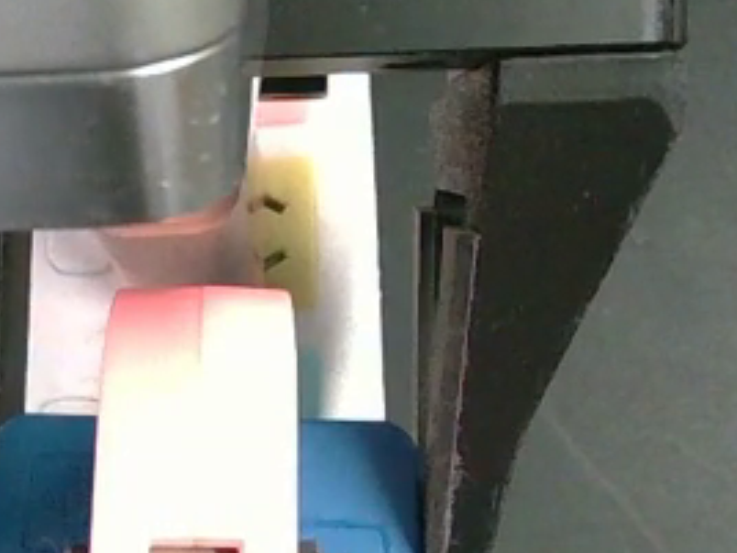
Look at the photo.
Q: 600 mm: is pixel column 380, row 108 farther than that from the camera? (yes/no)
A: no
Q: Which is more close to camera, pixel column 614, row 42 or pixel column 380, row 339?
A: pixel column 614, row 42
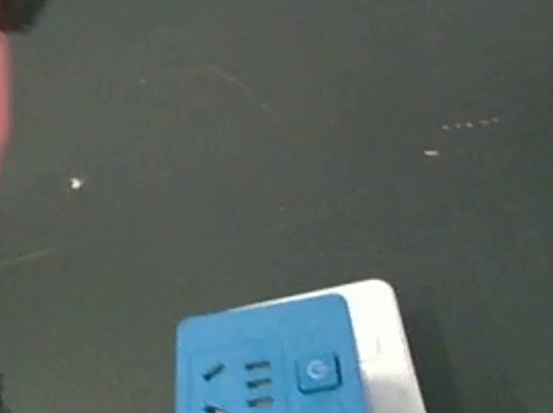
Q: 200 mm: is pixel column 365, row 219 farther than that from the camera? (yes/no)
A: yes
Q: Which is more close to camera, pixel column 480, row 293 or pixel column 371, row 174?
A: pixel column 480, row 293
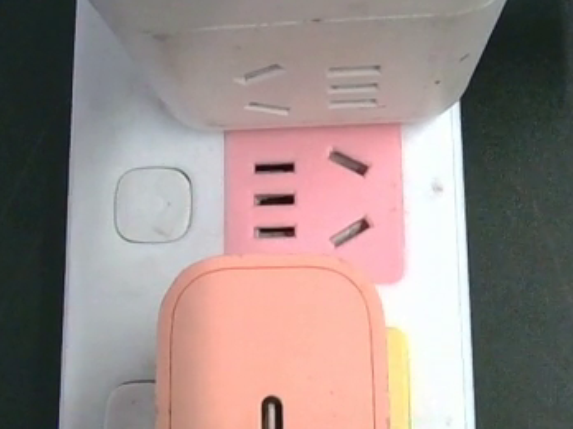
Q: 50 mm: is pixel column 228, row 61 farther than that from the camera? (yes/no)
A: yes
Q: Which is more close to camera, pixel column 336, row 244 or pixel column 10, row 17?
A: pixel column 336, row 244
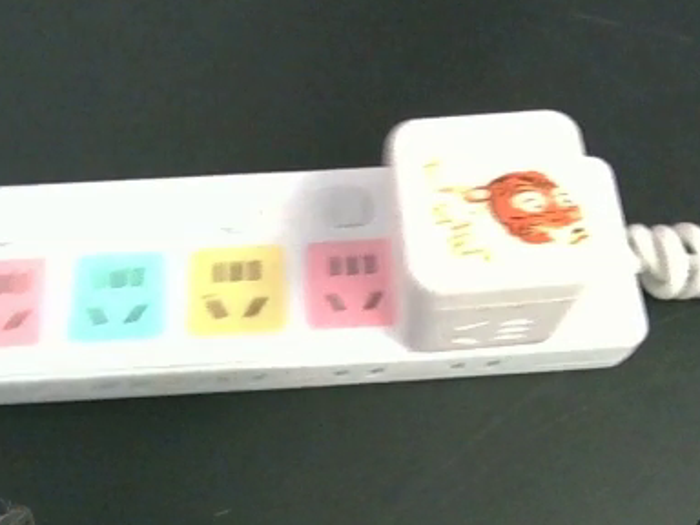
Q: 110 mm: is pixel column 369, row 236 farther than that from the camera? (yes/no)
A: yes
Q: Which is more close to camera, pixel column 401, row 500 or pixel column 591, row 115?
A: pixel column 401, row 500
